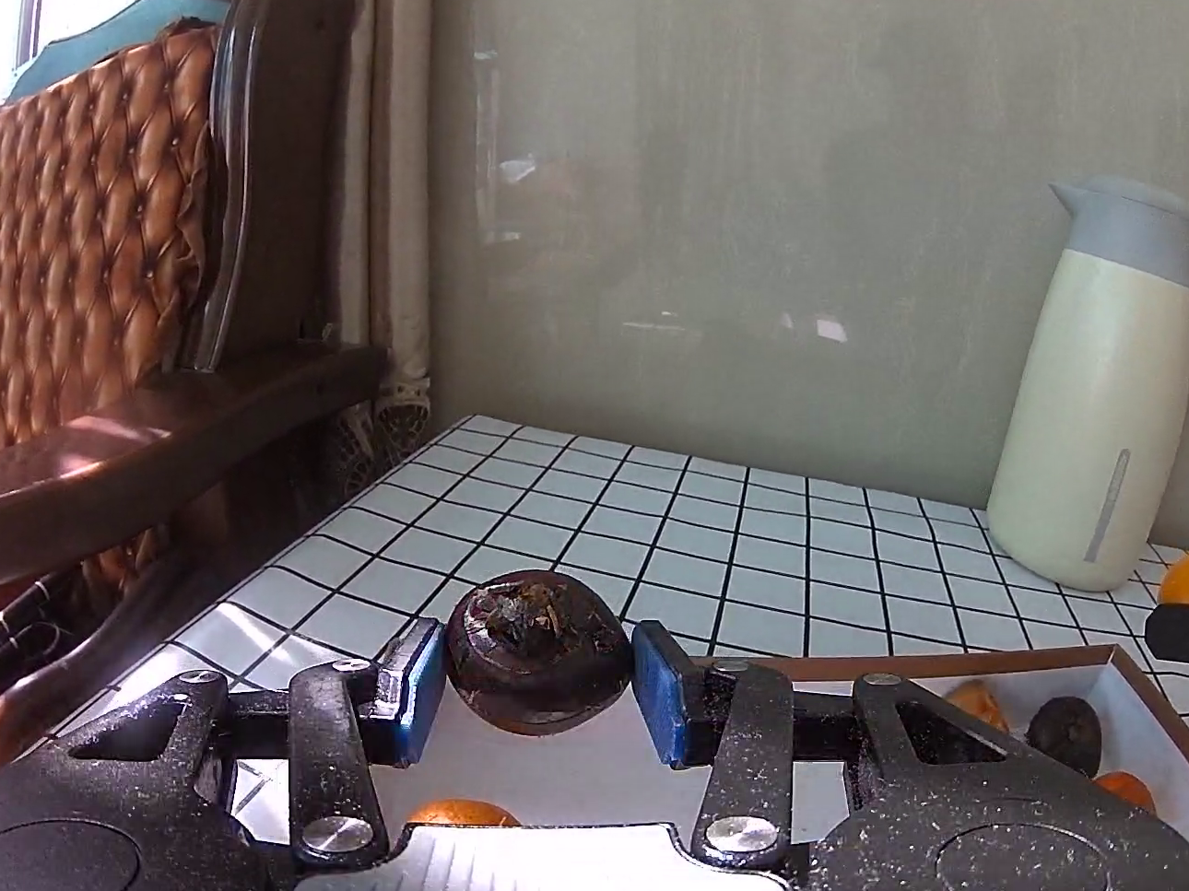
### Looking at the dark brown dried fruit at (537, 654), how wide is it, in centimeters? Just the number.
3.7

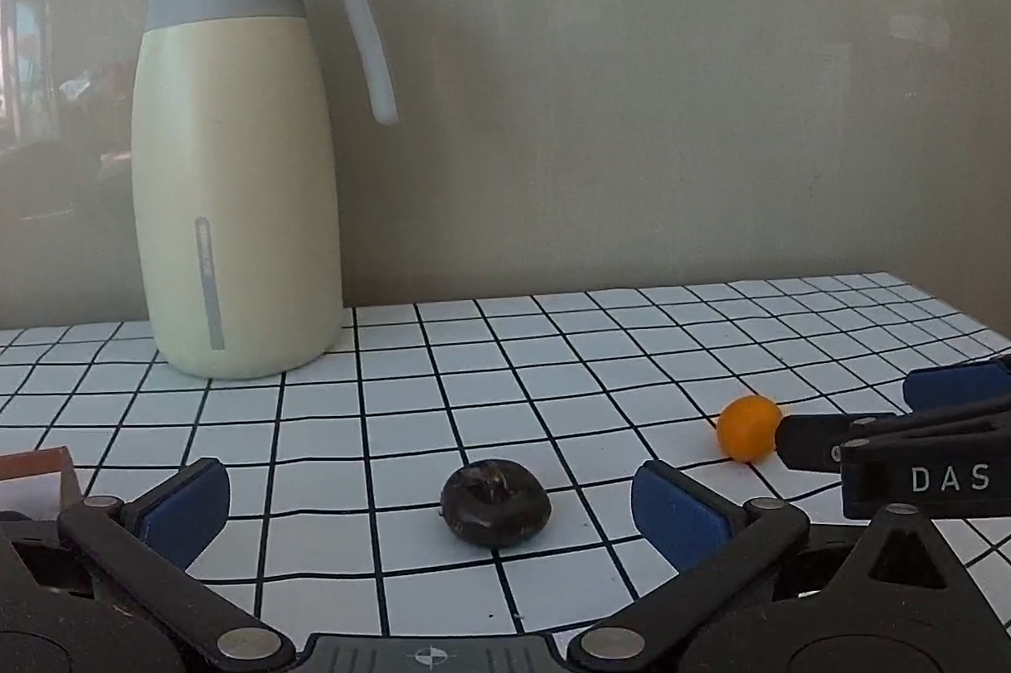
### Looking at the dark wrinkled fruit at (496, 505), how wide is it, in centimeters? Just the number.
4.1

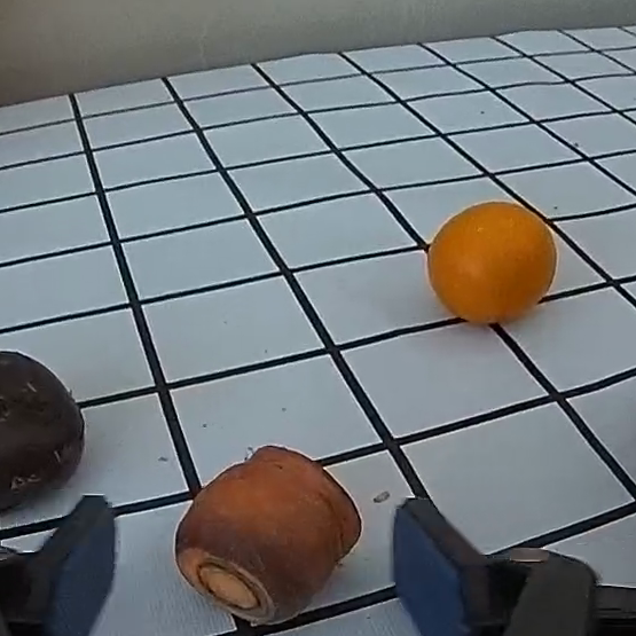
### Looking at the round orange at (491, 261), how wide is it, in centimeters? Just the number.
3.7

